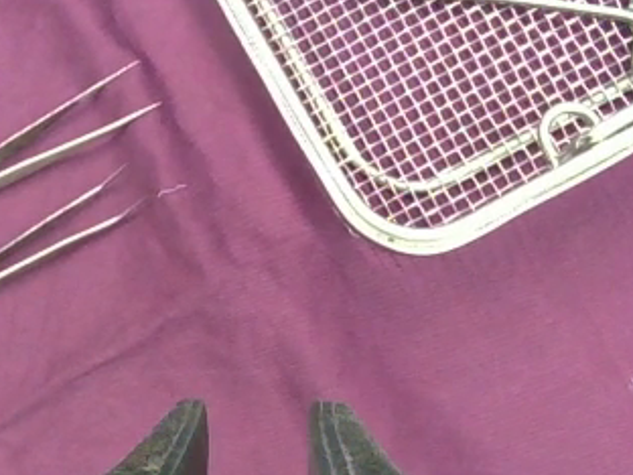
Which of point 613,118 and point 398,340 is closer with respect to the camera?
point 613,118

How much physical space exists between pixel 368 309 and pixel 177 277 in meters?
0.068

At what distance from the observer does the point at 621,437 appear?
272 millimetres

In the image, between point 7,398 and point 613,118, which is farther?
point 7,398

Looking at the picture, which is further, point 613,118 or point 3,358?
point 3,358

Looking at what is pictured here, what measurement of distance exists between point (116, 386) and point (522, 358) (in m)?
0.142

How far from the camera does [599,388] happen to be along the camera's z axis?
274 mm

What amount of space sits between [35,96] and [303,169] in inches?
3.93

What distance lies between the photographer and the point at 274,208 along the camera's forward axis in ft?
0.922

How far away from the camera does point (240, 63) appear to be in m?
0.289

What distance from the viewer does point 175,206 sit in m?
0.281

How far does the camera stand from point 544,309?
278 mm

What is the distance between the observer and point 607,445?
0.890ft

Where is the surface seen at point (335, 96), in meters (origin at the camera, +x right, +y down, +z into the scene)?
(0.007, -0.049, 0.288)

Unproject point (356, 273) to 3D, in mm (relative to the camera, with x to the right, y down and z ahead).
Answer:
(14, 13, 280)

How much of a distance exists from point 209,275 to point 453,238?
3.91 inches

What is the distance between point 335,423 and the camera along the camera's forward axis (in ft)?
0.410

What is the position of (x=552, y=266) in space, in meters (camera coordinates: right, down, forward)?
(0.082, 0.011, 0.280)

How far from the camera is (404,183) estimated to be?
0.919ft

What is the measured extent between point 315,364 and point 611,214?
0.379 feet

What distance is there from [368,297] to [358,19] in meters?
0.099
